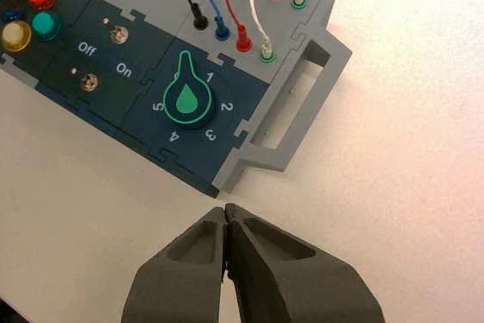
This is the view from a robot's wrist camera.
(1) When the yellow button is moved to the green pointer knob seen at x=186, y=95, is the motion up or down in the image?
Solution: down
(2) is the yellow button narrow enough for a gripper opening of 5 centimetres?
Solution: yes
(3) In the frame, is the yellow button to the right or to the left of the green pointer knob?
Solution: left
